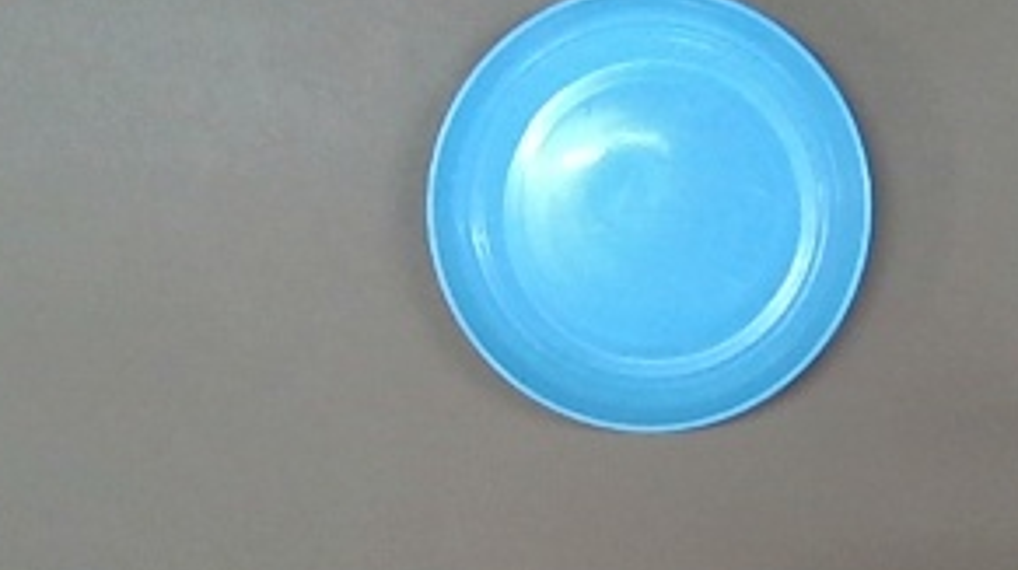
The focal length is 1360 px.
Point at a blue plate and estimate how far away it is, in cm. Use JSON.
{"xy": [648, 208], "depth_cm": 62.9}
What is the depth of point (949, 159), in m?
0.63
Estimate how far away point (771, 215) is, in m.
0.63
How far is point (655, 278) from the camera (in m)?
0.63
